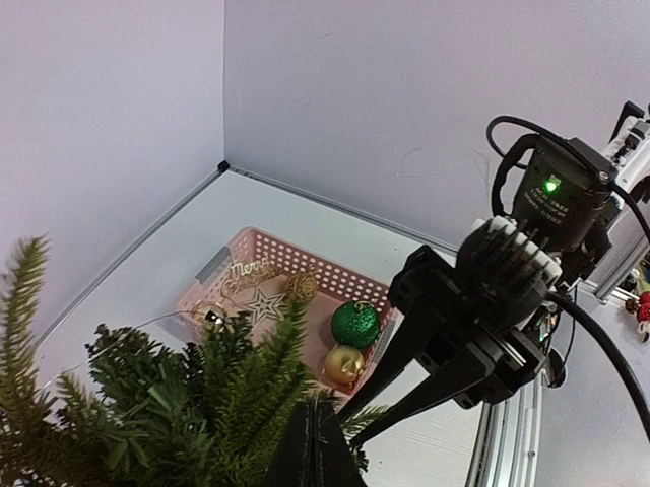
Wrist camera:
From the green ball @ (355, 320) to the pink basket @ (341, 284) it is 9 cm.
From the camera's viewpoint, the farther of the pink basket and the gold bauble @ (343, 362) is the pink basket.
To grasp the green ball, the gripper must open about 7 cm.
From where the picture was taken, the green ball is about 50 cm away.
